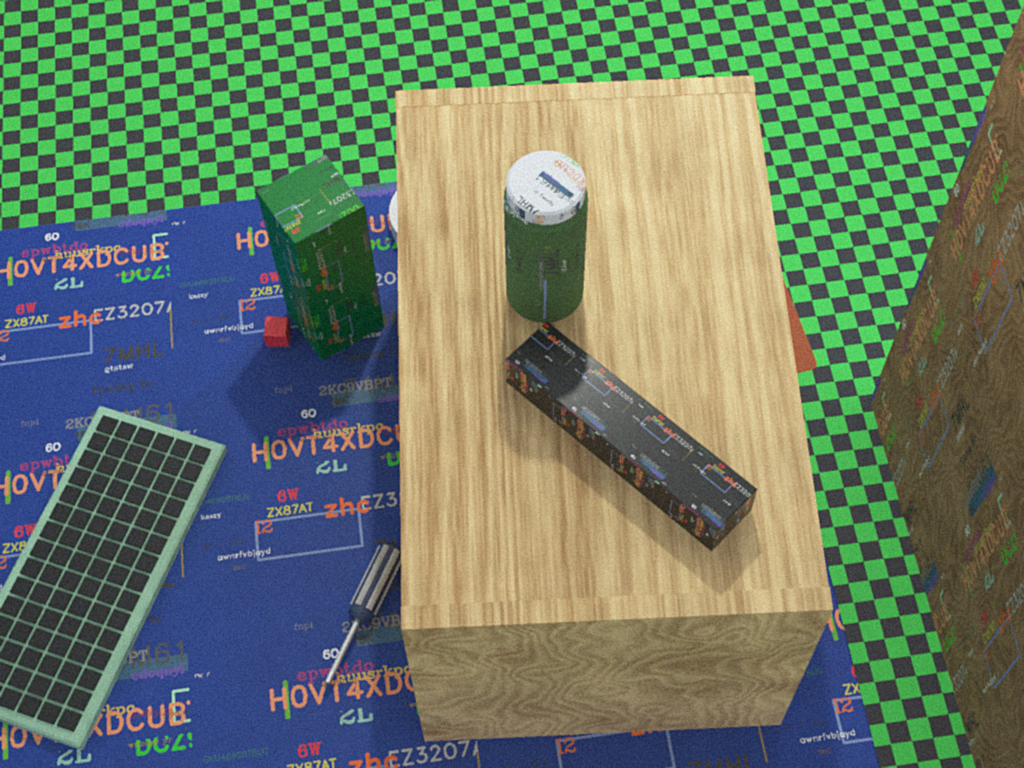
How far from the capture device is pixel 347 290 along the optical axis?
1.47 meters

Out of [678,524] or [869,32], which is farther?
[869,32]

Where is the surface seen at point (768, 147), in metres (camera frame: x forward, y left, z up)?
(2.490, -0.401, 0.369)

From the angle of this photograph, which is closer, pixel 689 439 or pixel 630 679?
pixel 689 439

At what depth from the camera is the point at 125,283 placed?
158.5cm

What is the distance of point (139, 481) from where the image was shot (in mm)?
1461

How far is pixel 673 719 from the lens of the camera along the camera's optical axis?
1.33 metres

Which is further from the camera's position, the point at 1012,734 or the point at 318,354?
the point at 1012,734

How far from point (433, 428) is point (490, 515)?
8.3 centimetres

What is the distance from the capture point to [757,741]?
135.4 cm

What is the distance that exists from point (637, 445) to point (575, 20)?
1.61 metres

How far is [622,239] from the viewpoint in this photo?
127.4cm

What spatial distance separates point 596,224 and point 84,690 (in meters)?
0.59

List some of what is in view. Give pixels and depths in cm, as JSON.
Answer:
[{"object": "jar", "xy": [545, 236], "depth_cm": 112.7}, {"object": "box", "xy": [630, 435], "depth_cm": 114.8}]

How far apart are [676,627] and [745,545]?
0.08 meters

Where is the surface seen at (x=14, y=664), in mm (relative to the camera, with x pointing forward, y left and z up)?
(1381, 431, -243)

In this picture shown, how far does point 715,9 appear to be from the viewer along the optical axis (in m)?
2.63

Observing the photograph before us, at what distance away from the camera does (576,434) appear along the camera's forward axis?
117.9 cm
